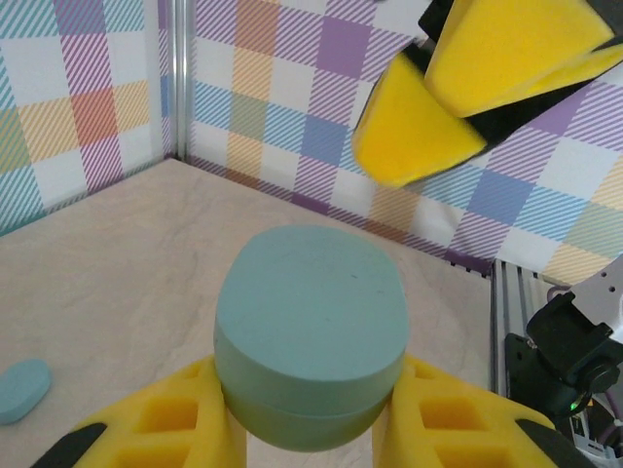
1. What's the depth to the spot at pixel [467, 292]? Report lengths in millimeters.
About 648 mm
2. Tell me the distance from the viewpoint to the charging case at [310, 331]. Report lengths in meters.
About 0.068 m
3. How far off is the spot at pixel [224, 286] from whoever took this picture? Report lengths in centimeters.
About 7.7 cm
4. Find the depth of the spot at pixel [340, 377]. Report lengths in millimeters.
About 62 mm
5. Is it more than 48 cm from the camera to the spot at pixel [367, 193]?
Yes
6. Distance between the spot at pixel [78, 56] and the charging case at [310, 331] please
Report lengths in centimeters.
About 71.5 cm
